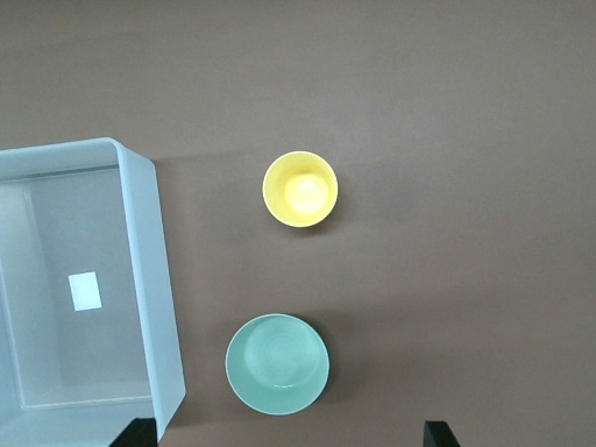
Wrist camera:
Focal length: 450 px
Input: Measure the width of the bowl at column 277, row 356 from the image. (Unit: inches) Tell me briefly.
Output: In reality, the bowl at column 277, row 356 is 5 inches wide.
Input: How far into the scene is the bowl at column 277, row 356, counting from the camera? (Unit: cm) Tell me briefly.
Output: The depth of the bowl at column 277, row 356 is 56 centimeters.
